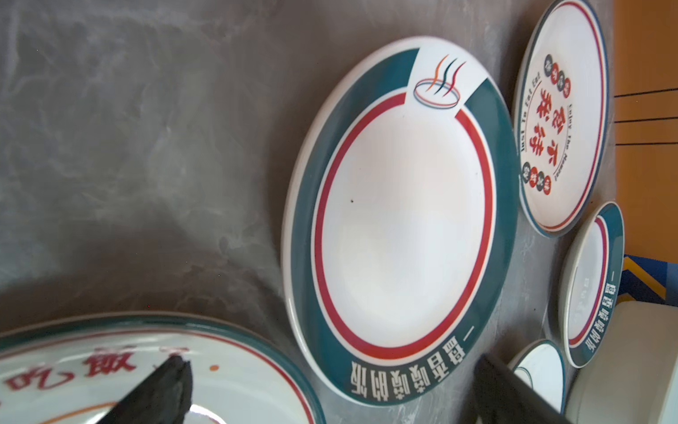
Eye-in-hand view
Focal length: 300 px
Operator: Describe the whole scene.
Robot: Several white dishes with teal and red trim and printed Chinese characters are spread over a grey, marbled surface. A large oval plate with a steaming bowl drawn on its rim is in the middle, with others to the right and at the lower left. Dark gripper fingers show at the bottom edge, and there is an orange-brown area with dark lines at the upper right.
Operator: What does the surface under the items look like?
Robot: It is a grey surface with a cloudy, marble-like pattern.
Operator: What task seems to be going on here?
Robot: The gripper seems to be handling or arranging dishes, though it isn't clear which one it will pick up.
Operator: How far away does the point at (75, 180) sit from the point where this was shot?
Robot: approx. 10.1 cm
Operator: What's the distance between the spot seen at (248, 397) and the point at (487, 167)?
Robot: approx. 20.7 cm
